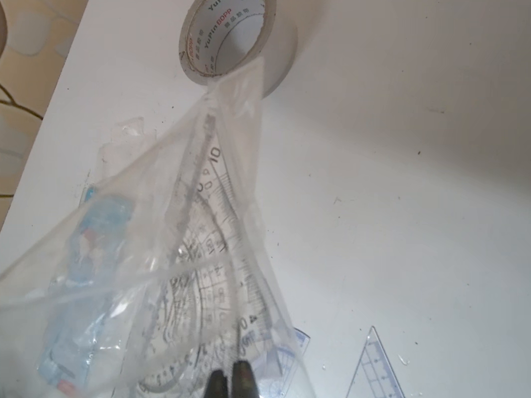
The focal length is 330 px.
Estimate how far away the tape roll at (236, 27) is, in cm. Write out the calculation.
Real span ≈ 10.1 cm
Edge pixels: (185, 19), (296, 36)
Apparent span = √((296 - 185)² + (36 - 19)²) = 112 px
Depth = focal length × real span / apparent span = 330 × 10.1 / 112 = 29.8 cm
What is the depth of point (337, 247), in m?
0.245
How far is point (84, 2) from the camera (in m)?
0.549
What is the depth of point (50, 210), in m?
0.450
